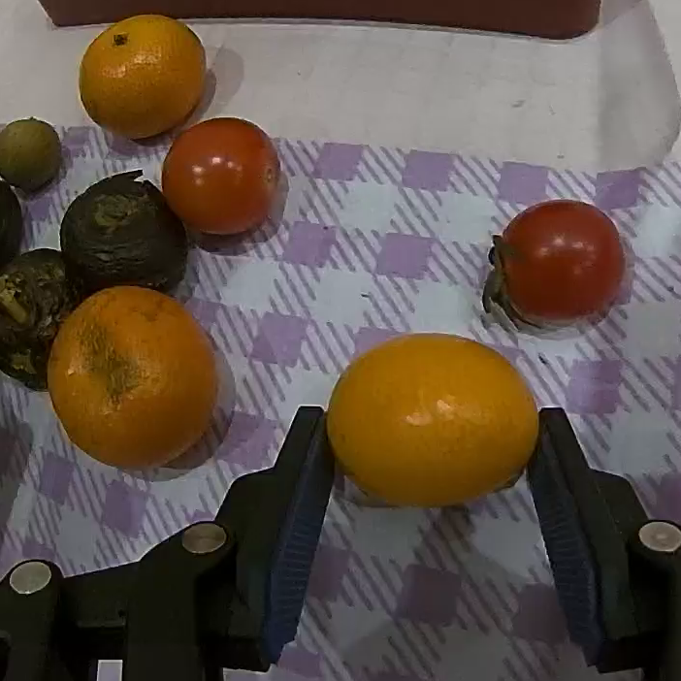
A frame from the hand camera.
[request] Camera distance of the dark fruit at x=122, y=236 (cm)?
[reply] Estimated at 13.5 cm.
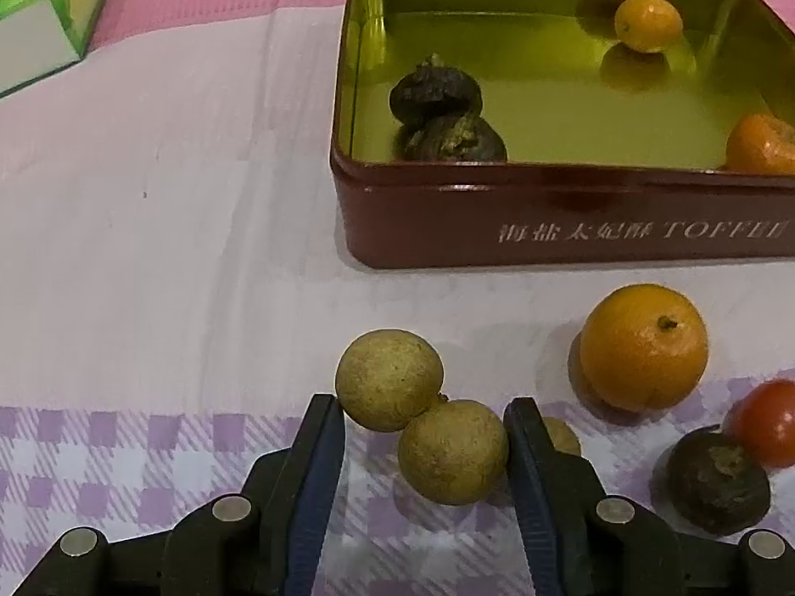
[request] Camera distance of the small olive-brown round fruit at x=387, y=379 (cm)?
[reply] Estimated at 11.1 cm.
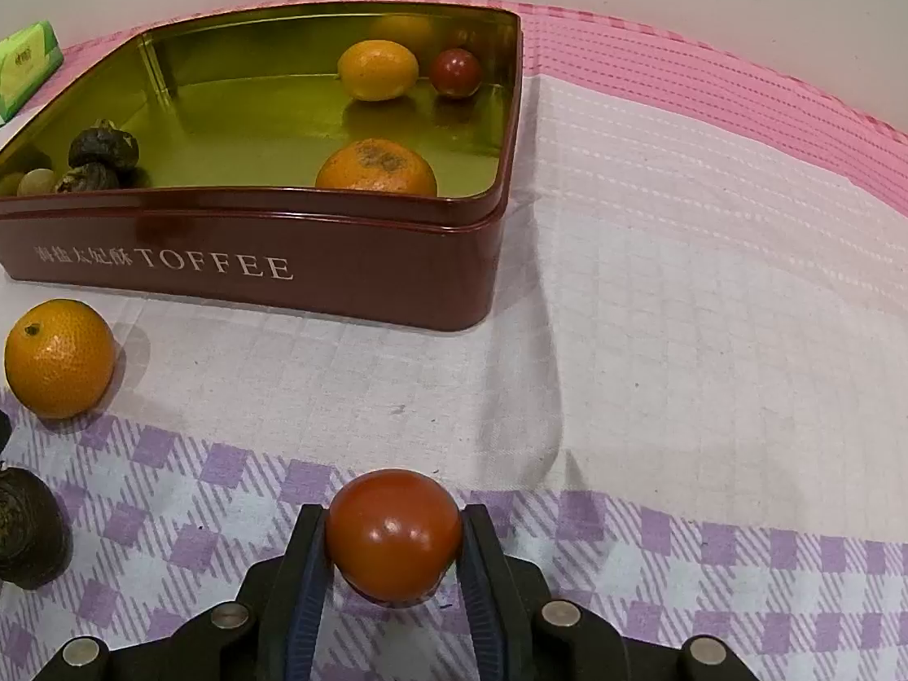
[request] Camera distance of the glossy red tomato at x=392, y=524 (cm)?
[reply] Estimated at 10.2 cm.
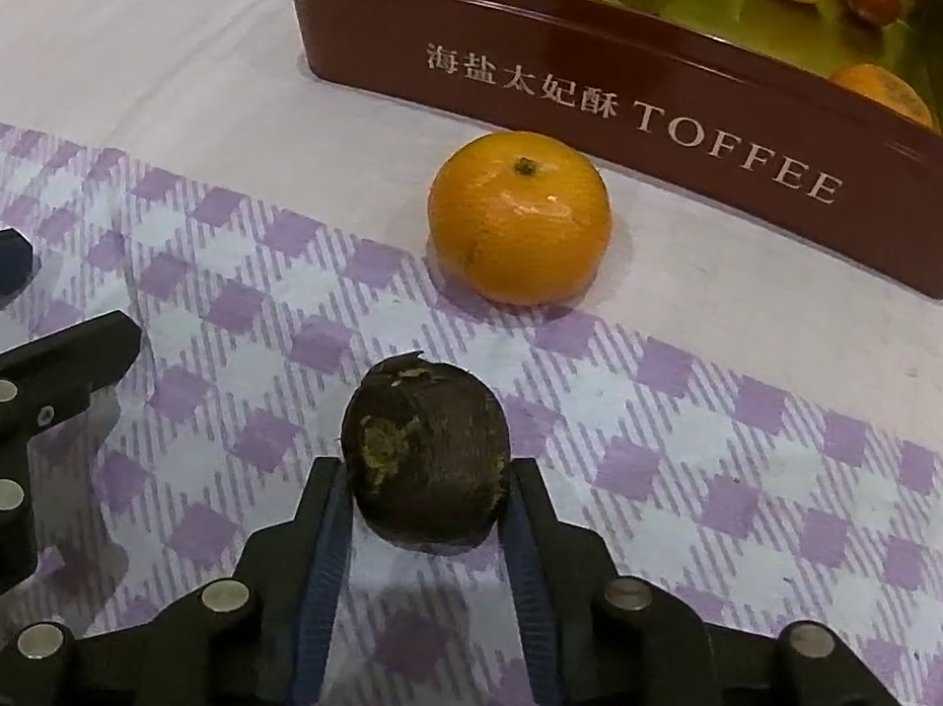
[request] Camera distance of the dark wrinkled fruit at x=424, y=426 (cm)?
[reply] Estimated at 10.9 cm.
